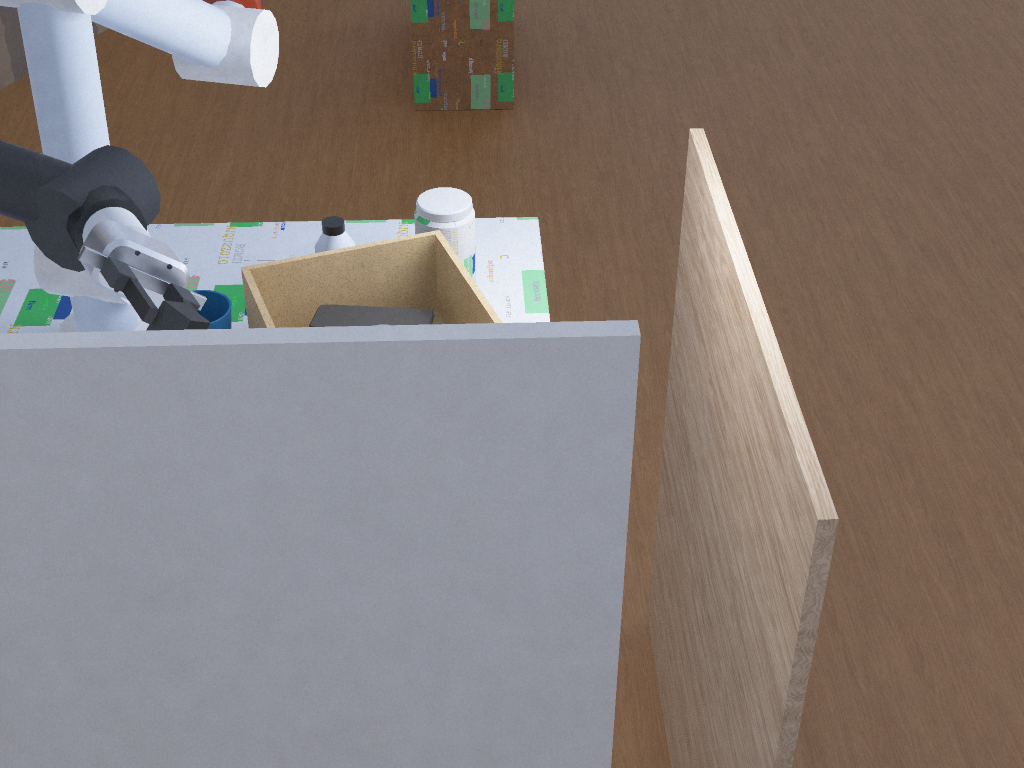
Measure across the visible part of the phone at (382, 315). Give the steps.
Real size ~ 14.8 cm
Opposite edges: (314, 315), (433, 315)
Size in the image = 433 - 314 = 119 px
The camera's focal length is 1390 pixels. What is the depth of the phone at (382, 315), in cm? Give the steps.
Depth = focal length * real size / size in the image = 1390 * 14.8 / 119 = 172.9 cm
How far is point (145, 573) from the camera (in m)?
1.11
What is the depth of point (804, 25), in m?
4.98
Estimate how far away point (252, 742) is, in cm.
123.9
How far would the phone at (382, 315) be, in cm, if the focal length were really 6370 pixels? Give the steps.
Depth = focal length * real size / size in the image = 6370 * 14.8 / 119 = 792.2 cm
